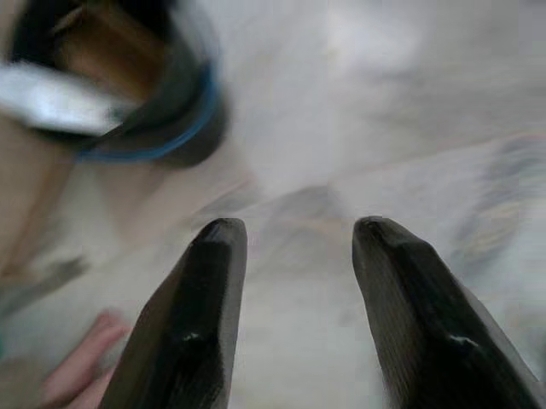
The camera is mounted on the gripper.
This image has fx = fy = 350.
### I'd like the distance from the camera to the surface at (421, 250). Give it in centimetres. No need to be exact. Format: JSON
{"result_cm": 7}

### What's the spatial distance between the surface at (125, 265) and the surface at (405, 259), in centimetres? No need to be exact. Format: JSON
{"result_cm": 80}

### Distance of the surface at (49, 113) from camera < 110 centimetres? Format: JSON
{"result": true}

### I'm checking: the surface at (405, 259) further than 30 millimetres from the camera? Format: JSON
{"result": true}

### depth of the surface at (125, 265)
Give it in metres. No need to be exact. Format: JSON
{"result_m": 0.77}

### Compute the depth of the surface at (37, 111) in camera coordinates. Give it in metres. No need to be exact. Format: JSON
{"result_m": 0.47}

